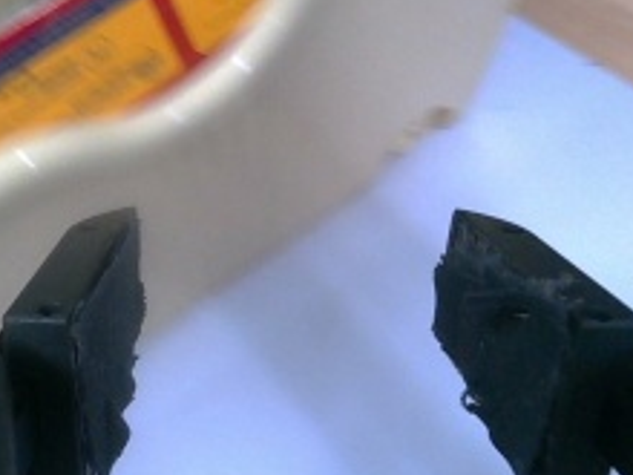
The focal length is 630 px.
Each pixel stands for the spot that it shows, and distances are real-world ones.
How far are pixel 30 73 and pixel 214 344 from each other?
14.0 cm

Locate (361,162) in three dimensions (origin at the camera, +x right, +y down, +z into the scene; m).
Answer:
(0.020, -0.035, 0.300)

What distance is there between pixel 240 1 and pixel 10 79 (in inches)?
3.78

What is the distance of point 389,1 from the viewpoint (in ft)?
0.724

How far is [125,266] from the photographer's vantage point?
0.088m

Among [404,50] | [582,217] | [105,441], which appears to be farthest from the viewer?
[582,217]

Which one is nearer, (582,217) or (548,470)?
(548,470)

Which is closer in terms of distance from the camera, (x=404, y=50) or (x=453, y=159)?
(x=404, y=50)

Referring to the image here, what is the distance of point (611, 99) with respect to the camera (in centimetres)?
34.7

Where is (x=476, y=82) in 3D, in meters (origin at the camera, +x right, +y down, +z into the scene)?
(0.081, -0.081, 0.336)

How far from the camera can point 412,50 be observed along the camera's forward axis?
259 mm

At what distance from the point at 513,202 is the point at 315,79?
142mm

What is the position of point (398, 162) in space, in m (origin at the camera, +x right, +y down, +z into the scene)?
(0.041, -0.038, 0.328)

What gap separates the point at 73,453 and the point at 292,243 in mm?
235

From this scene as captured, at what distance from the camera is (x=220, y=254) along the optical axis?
0.871 feet

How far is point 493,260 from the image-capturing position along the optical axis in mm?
91

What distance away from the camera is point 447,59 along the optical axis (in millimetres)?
288

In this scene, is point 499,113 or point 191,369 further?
point 499,113

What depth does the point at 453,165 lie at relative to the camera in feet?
1.075

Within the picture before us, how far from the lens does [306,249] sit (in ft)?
0.997

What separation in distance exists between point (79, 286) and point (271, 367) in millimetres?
208

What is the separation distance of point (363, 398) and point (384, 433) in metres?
0.016

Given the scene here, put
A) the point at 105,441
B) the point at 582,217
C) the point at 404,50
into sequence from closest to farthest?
the point at 105,441, the point at 404,50, the point at 582,217
